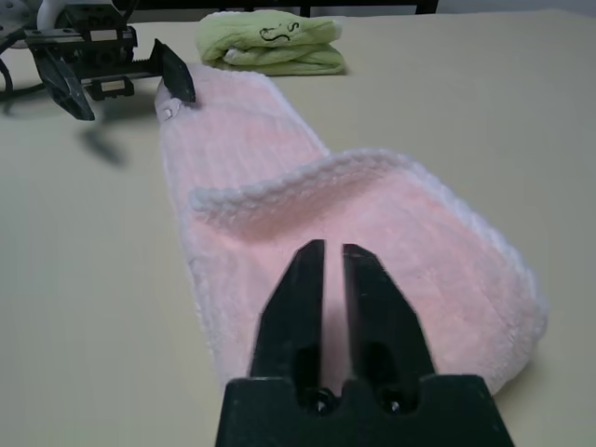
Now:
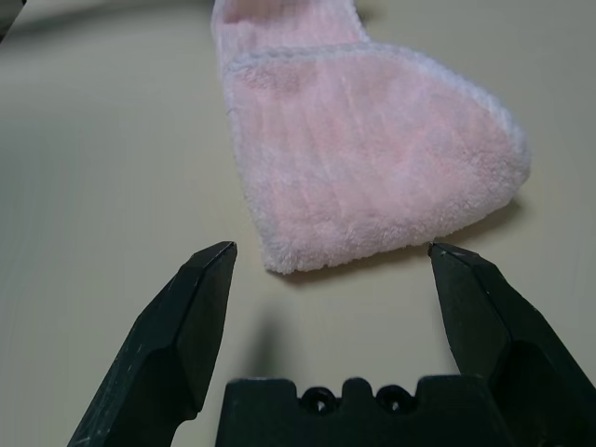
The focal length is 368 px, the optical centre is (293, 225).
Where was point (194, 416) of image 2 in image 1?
on the gripper
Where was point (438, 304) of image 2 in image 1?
hidden
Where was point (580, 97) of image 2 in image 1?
[472, 178]
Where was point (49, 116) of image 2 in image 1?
out of view
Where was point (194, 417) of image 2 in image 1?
on the gripper
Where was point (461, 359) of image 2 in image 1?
on the gripper
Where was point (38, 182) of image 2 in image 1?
out of view
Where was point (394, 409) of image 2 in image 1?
on the gripper
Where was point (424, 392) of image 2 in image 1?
on the gripper
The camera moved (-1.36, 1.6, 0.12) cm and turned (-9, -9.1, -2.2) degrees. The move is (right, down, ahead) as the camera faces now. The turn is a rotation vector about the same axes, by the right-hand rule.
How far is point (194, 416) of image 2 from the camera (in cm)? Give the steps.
Same point in image 1: it moves with the camera, so can't triangulate
Estimated depth ≈ 8.8 cm
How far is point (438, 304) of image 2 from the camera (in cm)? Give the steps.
Same point in image 1: hidden, so can't triangulate
Estimated depth ≈ 15.5 cm
